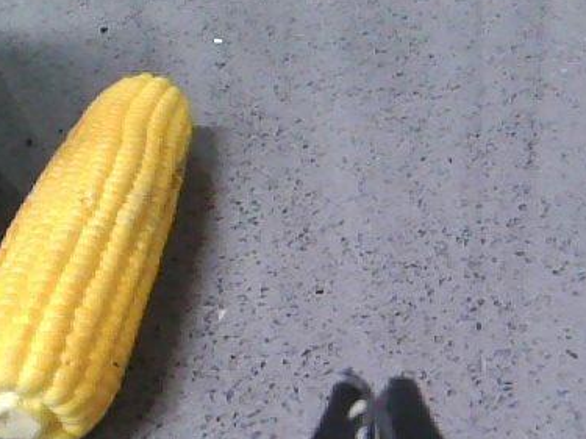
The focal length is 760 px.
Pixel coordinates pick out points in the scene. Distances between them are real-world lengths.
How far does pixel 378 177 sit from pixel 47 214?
0.130 m

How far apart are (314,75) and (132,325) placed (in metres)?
0.174

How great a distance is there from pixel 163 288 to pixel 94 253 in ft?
0.154

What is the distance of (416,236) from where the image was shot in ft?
0.948

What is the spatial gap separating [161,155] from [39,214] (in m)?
0.051

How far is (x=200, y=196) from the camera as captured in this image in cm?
32.3

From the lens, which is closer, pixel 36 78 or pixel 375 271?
pixel 375 271

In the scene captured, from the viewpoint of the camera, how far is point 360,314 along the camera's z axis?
0.875 feet

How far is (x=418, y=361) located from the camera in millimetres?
249

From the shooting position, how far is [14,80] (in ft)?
1.333

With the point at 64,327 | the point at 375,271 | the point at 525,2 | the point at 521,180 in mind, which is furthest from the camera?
the point at 525,2

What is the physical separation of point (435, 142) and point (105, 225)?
0.477 ft

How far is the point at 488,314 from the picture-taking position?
10.16 inches

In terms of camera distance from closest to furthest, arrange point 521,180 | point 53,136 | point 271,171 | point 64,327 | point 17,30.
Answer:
1. point 64,327
2. point 521,180
3. point 271,171
4. point 53,136
5. point 17,30

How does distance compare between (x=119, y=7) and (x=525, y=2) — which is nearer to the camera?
(x=525, y=2)

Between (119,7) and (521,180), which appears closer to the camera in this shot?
(521,180)

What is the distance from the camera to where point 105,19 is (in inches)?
17.34

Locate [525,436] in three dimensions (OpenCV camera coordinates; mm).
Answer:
(70, 65, 224)

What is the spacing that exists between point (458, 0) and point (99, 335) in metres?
0.275

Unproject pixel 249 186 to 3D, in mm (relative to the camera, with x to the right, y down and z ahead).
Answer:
(-18, -14, 323)

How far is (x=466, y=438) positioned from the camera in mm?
227

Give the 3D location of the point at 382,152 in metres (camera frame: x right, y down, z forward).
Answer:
(0.038, -0.029, 0.328)

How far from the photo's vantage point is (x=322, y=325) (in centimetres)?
26.6
